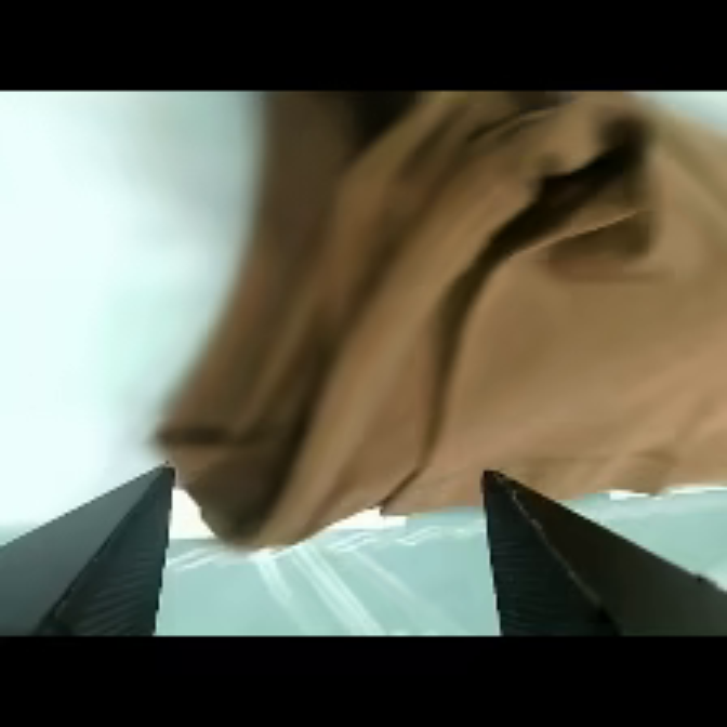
The point at (x=144, y=241) lies at roughly 20 centimetres from the camera.
The point at (x=232, y=219) lies at roughly 21 centimetres from the camera.
The point at (x=381, y=533) lies at roughly 31 centimetres from the camera.
